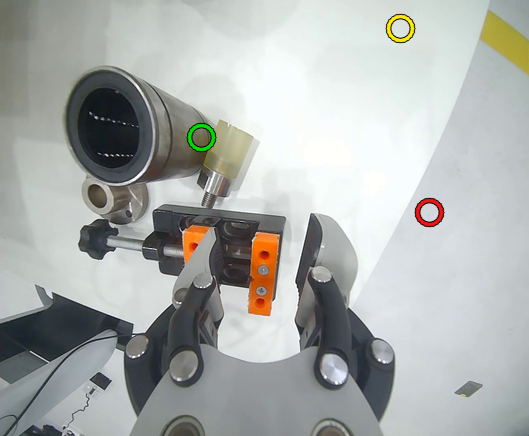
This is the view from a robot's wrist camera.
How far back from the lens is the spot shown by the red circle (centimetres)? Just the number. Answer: 71.0
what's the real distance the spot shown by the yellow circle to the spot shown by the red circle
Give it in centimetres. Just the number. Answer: 79.6
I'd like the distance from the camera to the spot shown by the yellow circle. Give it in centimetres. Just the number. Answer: 11.7
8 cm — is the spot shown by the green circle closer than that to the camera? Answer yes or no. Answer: no
